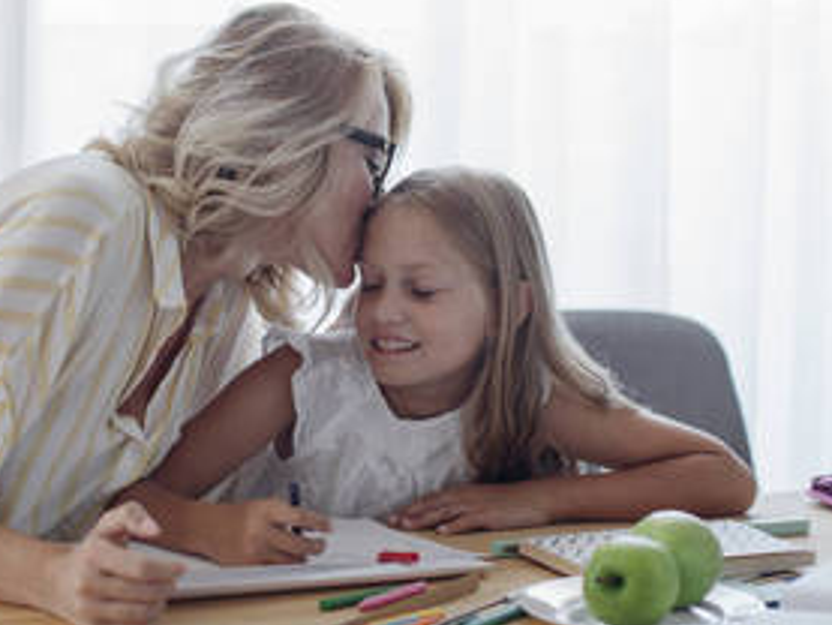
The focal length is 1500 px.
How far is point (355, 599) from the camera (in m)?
1.108
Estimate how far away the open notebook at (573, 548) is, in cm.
128.1
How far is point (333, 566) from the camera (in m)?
1.191
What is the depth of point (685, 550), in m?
1.088
